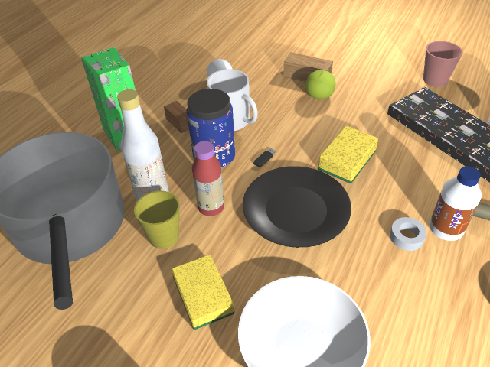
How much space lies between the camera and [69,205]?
34.20 inches

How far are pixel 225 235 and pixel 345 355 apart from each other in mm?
276

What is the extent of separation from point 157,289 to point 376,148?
504 mm

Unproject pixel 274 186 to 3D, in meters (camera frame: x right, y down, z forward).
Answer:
(0.054, 0.005, 0.881)

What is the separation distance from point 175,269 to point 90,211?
0.519 ft

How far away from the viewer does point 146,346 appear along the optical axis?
2.240ft

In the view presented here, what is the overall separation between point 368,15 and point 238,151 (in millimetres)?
647

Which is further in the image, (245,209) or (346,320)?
(245,209)

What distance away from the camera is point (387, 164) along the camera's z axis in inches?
36.37

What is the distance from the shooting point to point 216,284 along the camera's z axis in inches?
28.38

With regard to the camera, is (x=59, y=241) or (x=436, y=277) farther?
(x=436, y=277)

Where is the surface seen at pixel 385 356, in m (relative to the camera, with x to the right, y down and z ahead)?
(0.193, 0.238, 0.663)

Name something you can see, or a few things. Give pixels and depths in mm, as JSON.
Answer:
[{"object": "block", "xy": [304, 66], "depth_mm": 1091}, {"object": "USB stick", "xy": [264, 157], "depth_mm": 934}]

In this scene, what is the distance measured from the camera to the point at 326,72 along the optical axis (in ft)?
3.42

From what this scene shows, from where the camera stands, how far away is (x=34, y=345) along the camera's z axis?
0.69m

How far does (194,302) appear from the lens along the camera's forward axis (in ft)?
2.30

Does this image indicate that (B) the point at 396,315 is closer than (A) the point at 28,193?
Yes

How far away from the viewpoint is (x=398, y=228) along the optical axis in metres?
0.79
